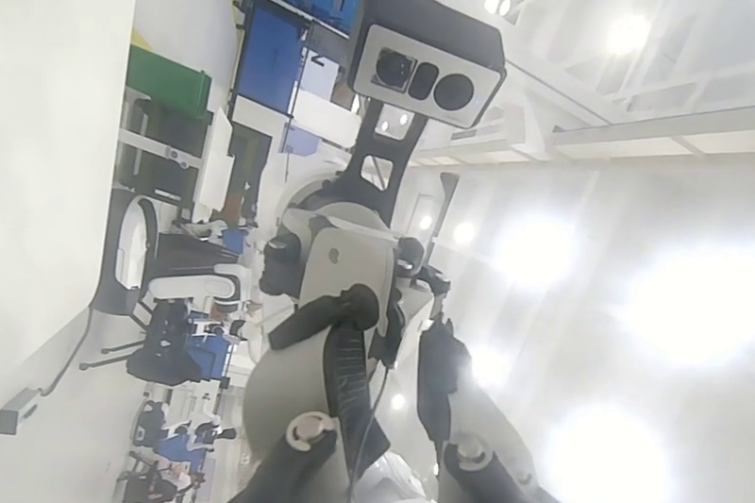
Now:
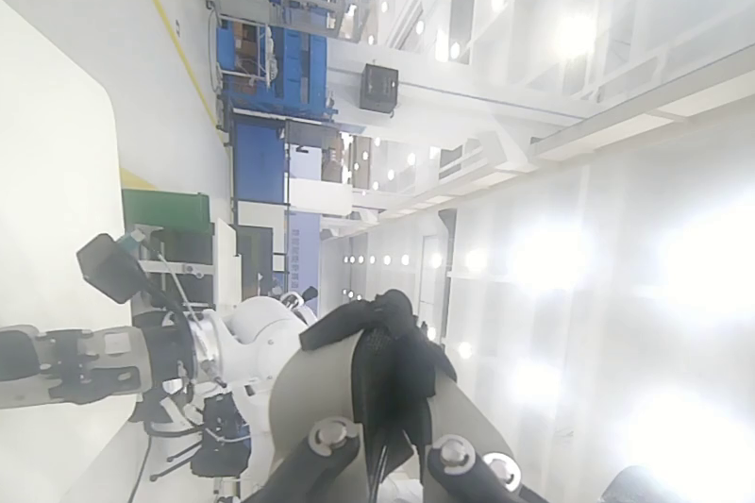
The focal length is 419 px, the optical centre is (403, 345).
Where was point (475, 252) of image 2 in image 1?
[465, 225]
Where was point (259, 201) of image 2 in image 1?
[259, 102]
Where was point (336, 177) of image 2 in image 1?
[346, 103]
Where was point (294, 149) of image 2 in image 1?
[311, 57]
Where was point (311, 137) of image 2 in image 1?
[333, 49]
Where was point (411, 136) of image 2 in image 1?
hidden
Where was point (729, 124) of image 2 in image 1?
[738, 172]
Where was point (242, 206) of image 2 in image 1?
[240, 102]
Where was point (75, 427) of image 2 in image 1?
[13, 312]
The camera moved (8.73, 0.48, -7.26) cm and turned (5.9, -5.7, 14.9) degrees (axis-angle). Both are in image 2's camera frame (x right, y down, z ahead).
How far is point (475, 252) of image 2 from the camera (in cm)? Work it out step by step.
In image 1: (465, 225)
Lens distortion: small
Without the rotation = (465, 225) rotated by (-5.9, 5.7, -14.9) degrees = (478, 252)
Disparity in x = 478 - 475 = 3 px, too small to triangulate
Depth: about 910.9 cm
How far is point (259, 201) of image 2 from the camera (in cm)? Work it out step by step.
In image 1: (259, 102)
Lens distortion: small
Without the rotation = (259, 102) rotated by (-5.9, 5.7, -14.9) degrees = (262, 199)
Disparity in x = 262 - 259 = 3 px, too small to triangulate
Depth: about 728.2 cm
